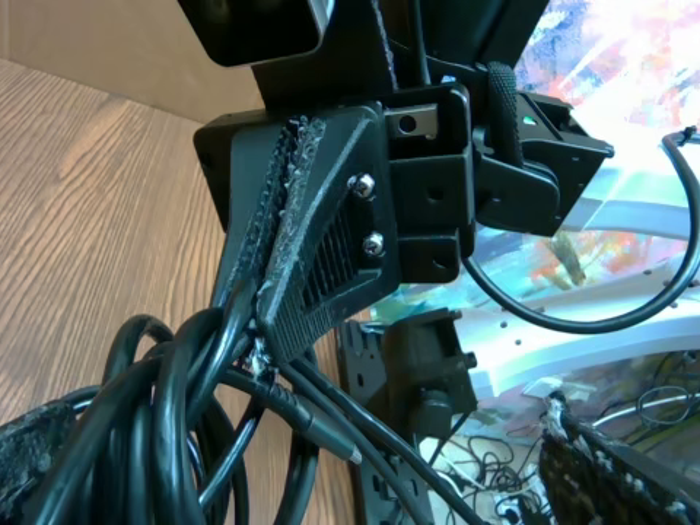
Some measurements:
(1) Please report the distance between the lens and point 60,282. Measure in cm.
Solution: I'd estimate 46.1 cm.
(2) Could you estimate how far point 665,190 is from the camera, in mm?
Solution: The depth is 284 mm.
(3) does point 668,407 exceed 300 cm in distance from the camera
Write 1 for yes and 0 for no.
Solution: 0
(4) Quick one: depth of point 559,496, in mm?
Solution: I'd estimate 91 mm.
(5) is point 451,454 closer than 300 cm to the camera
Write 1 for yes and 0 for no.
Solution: 1
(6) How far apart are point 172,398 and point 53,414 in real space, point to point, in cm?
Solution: Straight line: 2.2 cm.
